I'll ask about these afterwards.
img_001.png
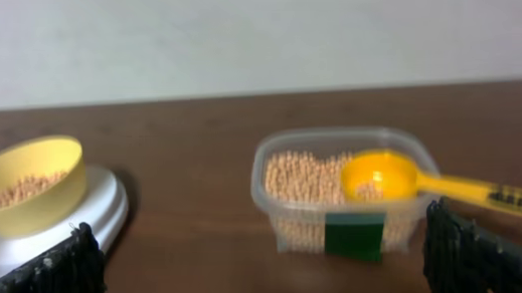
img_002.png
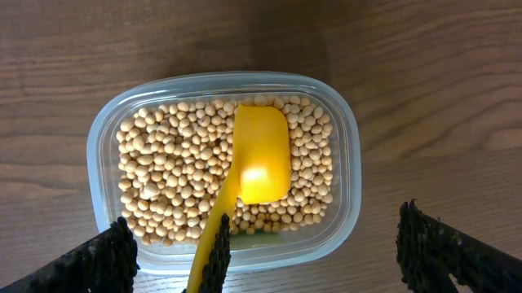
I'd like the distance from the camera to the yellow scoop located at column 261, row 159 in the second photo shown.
The yellow scoop located at column 261, row 159 in the second photo shown sits about 15.0 cm away.
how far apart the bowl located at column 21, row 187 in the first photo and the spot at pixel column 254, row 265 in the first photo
approx 26.4 cm
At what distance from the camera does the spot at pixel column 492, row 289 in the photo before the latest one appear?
I'd estimate 6.8 cm.
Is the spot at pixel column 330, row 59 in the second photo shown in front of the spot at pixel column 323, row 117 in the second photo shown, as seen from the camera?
No.
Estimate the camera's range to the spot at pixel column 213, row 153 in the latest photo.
16.7 cm, roughly.
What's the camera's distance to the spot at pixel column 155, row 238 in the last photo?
I'd say 16.8 cm.
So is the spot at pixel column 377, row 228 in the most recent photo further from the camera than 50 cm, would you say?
No.
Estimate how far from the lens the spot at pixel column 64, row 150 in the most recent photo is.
The camera is 21.6 cm from the spot at pixel column 64, row 150 in the most recent photo.
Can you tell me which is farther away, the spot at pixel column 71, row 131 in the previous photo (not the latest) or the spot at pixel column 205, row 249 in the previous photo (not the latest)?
It's the spot at pixel column 71, row 131 in the previous photo (not the latest).
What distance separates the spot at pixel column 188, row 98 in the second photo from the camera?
15.9 cm, roughly.
